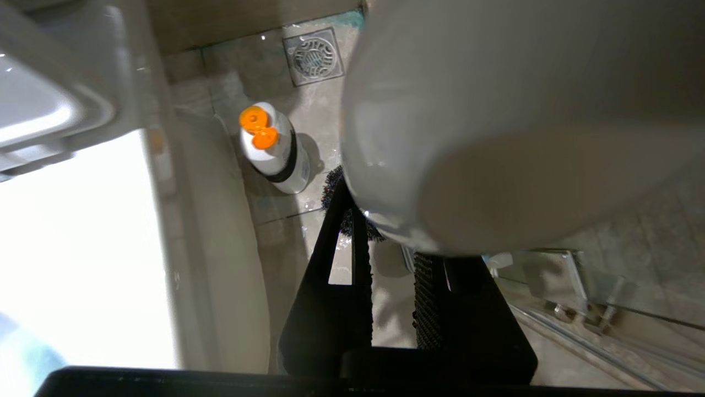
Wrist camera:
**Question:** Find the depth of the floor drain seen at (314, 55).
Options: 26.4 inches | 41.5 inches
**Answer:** 26.4 inches

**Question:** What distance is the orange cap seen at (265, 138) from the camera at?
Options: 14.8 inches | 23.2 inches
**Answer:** 14.8 inches

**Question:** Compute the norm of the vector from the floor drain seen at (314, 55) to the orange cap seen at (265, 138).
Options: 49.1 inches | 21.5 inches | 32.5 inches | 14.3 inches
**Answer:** 14.3 inches

